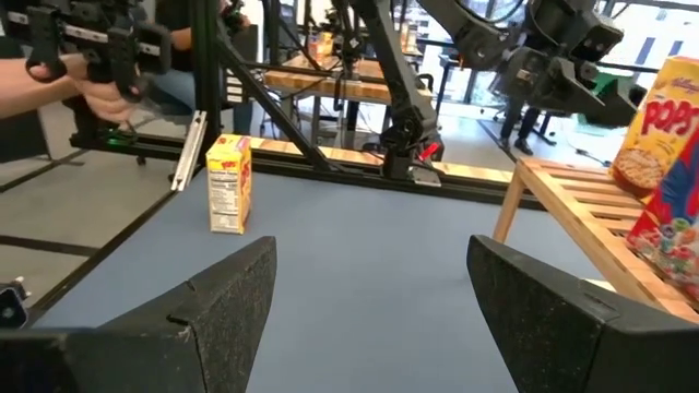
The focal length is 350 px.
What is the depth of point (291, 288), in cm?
42.1
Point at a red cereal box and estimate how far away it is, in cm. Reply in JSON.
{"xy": [663, 235], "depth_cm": 22.7}
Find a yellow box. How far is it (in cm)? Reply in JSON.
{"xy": [229, 154], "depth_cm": 44.7}
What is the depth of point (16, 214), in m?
1.879
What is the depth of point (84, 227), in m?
1.839
